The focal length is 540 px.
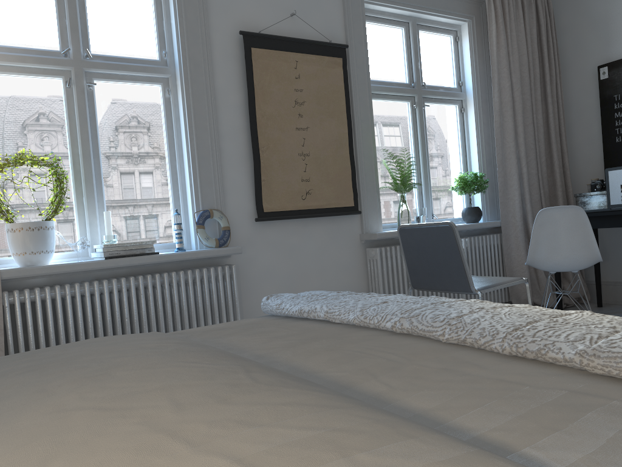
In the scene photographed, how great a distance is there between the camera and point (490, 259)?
416cm

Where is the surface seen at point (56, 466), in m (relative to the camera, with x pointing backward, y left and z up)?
(-0.55, 0.26, -0.23)

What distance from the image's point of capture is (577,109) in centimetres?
451

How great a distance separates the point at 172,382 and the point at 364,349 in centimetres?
45

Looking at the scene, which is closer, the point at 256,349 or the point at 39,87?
the point at 256,349

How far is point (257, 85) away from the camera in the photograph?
3.24m

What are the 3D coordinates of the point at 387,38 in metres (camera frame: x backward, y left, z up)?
(-4.01, -0.57, 1.53)

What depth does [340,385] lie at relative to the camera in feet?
2.99

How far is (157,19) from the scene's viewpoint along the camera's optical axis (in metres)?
3.08

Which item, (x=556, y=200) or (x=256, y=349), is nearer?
(x=256, y=349)

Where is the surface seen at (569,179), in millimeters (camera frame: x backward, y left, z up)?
(-4468, -2144, 528)

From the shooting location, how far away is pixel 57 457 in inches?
22.5

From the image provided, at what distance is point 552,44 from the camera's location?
14.6 feet

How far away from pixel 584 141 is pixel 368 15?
2117 mm

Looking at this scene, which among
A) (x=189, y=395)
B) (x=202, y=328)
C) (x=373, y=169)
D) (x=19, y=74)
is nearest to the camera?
(x=189, y=395)

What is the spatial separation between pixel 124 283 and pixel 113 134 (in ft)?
2.79

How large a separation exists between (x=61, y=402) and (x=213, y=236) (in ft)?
7.84

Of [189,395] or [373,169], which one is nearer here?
[189,395]

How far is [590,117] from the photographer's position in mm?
4428

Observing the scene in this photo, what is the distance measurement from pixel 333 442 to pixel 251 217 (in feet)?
8.97

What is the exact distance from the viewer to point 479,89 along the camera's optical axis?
4.32m

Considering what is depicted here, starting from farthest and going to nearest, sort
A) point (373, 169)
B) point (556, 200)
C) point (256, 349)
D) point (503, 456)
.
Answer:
point (556, 200), point (373, 169), point (256, 349), point (503, 456)

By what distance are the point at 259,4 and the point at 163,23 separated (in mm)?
608
